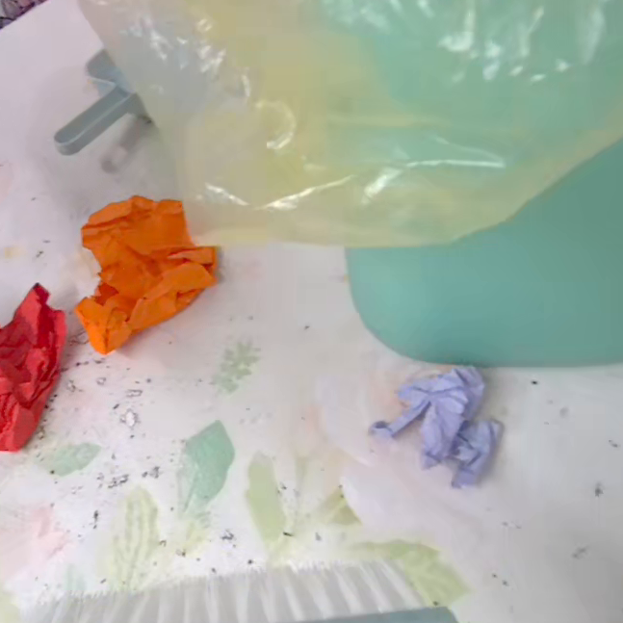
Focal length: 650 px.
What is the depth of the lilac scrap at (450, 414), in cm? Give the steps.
Actual size ~ 4.8 cm
Edge pixels: (422, 458), (479, 373)
Size in the image = sqrt((479 - 422)**2 + (458 - 373)**2) = 102 px
Distance = focal length * actual size / size in the image = 650 * 4.8 / 102 = 30.6 cm
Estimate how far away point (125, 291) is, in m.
0.395
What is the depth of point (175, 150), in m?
0.207
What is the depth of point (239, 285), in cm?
41.0
